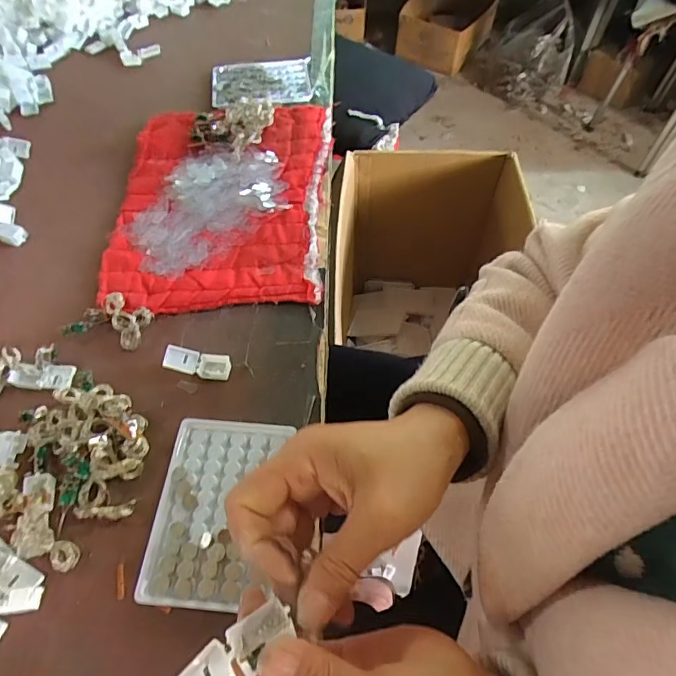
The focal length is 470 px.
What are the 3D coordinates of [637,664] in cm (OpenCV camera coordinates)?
(11.4, 12.4, 17.8)

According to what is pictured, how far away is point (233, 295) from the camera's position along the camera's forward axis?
44.6 cm

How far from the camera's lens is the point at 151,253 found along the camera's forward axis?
475mm

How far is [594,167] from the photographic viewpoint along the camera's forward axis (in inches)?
63.45

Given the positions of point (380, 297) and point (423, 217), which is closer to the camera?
point (423, 217)

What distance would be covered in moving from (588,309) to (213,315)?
322 mm

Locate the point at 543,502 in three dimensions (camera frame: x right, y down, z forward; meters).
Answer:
(0.091, 0.072, 0.206)

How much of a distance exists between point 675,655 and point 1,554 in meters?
0.40

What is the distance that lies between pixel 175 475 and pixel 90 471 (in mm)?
59

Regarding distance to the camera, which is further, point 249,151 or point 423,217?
point 423,217

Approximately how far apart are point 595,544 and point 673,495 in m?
0.04

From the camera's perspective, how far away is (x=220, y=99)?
0.61 m

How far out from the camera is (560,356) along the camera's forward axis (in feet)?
0.77

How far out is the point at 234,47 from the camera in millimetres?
743

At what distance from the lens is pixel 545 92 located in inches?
71.26

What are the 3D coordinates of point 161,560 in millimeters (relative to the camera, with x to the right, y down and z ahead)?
(-123, 155, 327)

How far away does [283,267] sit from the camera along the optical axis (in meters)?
0.46

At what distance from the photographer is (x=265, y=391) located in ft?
1.31

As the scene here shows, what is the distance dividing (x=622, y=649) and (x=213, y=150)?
56.8cm

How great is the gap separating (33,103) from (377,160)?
56.6cm

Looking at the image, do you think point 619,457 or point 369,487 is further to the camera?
point 369,487

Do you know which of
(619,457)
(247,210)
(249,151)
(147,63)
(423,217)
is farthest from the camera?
(423,217)

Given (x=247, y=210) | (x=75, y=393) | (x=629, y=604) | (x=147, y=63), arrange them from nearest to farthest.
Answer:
(x=629, y=604), (x=75, y=393), (x=247, y=210), (x=147, y=63)
